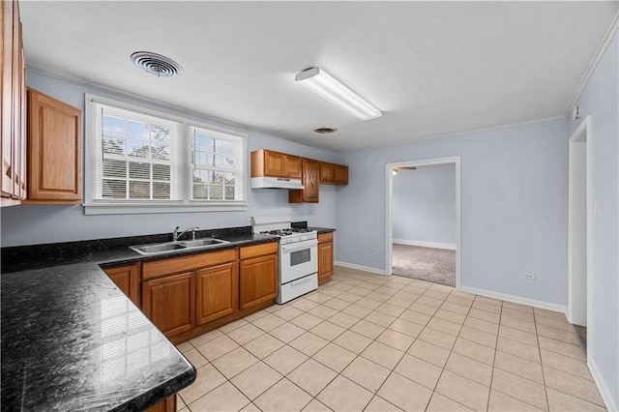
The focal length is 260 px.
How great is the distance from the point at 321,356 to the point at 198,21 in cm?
273

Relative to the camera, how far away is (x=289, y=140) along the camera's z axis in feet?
15.4

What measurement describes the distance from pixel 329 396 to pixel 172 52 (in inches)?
109

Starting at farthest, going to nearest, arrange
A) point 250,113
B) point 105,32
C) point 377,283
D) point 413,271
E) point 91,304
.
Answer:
1. point 413,271
2. point 377,283
3. point 250,113
4. point 105,32
5. point 91,304

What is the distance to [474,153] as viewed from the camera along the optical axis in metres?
4.04

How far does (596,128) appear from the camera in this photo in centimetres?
210

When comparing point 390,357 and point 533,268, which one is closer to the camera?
point 390,357

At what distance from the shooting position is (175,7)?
59.7 inches

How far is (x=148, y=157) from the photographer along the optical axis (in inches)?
117

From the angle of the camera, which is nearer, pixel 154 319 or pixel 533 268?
pixel 154 319

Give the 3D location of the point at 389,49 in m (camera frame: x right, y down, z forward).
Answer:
(0.58, -1.14, 1.94)

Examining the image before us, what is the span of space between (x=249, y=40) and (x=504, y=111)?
3113mm

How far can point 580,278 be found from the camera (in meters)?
3.06

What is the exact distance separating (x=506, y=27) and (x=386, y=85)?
3.24ft

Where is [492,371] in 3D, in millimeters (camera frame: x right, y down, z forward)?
(1506, 1363, 2172)

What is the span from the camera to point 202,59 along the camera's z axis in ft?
6.77

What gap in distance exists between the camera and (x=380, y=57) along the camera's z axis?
6.67ft

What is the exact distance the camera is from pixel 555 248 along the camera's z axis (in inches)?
135

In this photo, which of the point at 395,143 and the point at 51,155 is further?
the point at 395,143

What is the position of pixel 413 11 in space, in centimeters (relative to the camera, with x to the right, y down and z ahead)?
(61, -114, 154)

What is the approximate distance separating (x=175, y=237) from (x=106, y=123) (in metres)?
1.35

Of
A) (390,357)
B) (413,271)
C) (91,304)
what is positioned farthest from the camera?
(413,271)

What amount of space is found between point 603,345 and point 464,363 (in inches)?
36.8
